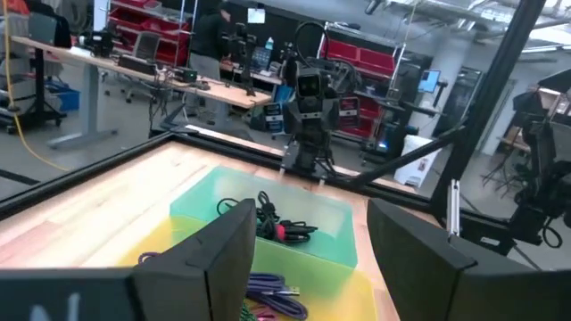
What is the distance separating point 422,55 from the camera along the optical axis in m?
4.325

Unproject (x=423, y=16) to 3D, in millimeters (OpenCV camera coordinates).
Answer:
(2005, -2173, 4237)

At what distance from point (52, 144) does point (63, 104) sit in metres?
0.843

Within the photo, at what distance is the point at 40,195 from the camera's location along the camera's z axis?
1.382ft

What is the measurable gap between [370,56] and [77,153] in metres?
3.707

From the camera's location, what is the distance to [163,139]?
745 millimetres

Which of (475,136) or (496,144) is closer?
(475,136)

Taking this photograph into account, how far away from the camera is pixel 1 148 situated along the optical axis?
2.208 metres

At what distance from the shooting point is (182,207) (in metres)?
0.400

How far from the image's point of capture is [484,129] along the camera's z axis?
0.675 m

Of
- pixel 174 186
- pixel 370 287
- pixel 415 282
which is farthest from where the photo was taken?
pixel 174 186

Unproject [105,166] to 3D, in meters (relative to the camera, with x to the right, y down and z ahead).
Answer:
(-0.346, 0.006, 0.545)

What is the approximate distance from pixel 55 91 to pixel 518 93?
5.928 meters

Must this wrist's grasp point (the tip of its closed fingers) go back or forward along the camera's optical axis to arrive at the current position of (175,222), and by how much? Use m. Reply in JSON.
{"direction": "forward", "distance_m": 0.246}

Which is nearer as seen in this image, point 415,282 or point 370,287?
point 415,282

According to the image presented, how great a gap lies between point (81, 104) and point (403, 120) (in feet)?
11.748

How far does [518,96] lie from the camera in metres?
4.153

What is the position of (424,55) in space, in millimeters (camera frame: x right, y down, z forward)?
(2060, -1625, 4333)

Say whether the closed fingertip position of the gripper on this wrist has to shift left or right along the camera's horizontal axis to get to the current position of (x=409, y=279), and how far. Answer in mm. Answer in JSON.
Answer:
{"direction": "right", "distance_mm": 23}

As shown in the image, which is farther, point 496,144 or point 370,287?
point 496,144

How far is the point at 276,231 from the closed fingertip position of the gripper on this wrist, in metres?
0.350

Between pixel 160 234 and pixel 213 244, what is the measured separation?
0.299m

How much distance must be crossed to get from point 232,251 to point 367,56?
14.674ft

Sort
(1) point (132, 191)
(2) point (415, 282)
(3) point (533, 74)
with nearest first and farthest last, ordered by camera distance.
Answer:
(2) point (415, 282) < (1) point (132, 191) < (3) point (533, 74)

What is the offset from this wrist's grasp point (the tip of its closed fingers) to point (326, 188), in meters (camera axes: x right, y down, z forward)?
(0.087, 0.046, 0.630)

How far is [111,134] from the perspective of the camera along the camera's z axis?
118.60 inches

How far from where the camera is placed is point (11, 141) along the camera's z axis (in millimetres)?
2341
